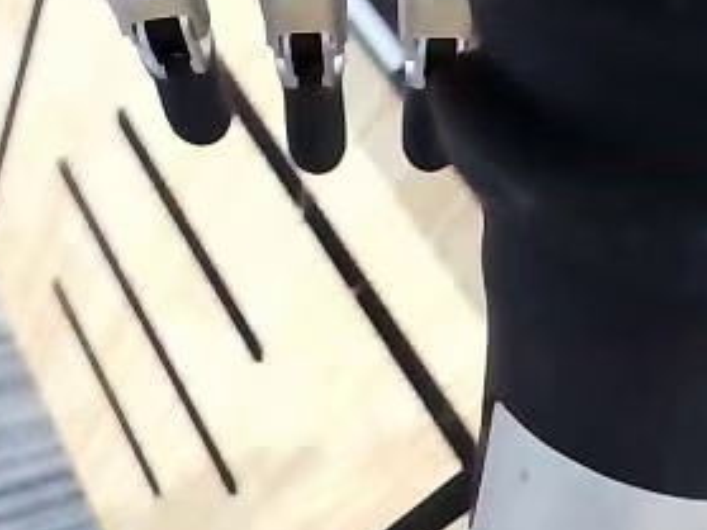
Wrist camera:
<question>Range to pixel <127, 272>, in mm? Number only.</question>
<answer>555</answer>
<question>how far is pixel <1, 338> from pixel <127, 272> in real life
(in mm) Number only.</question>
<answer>302</answer>
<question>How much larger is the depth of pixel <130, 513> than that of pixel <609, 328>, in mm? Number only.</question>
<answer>534</answer>
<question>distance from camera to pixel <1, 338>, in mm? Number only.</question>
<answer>779</answer>
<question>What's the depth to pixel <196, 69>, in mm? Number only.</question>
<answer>158</answer>
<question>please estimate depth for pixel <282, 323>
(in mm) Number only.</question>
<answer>431</answer>
